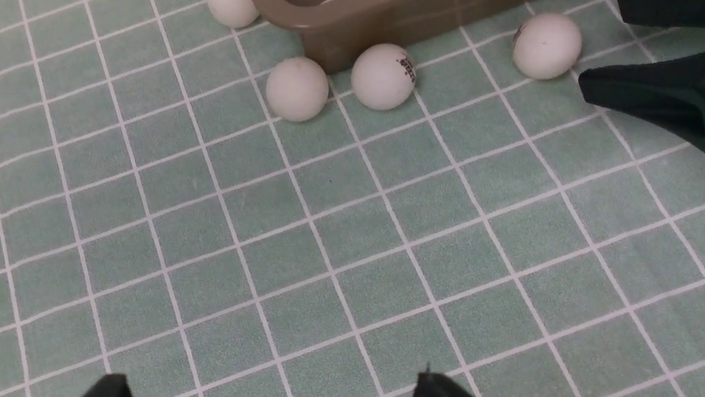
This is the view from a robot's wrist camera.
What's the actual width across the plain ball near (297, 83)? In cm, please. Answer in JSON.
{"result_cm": 3.9}
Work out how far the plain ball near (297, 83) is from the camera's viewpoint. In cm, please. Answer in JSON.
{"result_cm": 40.6}
